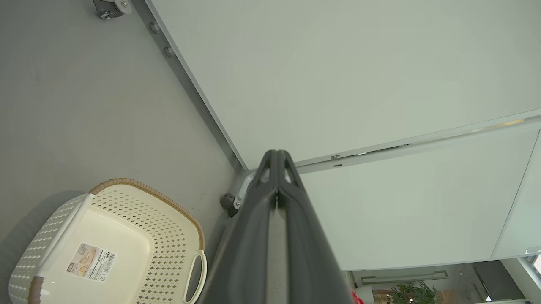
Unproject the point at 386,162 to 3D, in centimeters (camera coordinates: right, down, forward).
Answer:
(48.1, 7.0, 86.7)

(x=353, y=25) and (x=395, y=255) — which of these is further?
(x=395, y=255)

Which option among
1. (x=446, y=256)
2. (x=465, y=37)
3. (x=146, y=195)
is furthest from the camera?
(x=446, y=256)

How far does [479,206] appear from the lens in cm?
94.1

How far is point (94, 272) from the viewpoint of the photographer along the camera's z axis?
0.403m

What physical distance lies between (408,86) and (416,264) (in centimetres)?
117.8

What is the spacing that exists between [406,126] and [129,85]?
92.5 centimetres

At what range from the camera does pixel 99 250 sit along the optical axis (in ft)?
1.381

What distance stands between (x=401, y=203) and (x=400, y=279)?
4753 millimetres

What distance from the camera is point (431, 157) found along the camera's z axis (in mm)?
822

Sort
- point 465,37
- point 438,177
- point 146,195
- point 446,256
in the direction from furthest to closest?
1. point 446,256
2. point 438,177
3. point 465,37
4. point 146,195

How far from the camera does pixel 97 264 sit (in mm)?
412

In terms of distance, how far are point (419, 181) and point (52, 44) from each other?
4.228 feet

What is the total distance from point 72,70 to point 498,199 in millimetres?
1619

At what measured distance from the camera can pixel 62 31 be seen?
17.56 inches

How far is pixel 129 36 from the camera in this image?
0.617 metres

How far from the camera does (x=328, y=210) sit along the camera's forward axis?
1.090 metres

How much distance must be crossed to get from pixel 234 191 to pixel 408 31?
2.853ft

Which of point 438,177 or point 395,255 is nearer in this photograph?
point 438,177

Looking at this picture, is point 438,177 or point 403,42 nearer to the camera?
point 403,42

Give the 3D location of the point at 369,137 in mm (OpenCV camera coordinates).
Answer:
(381, -35, 802)

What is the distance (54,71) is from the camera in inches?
16.45

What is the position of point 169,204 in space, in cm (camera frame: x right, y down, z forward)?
(-22.3, 12.9, 45.0)
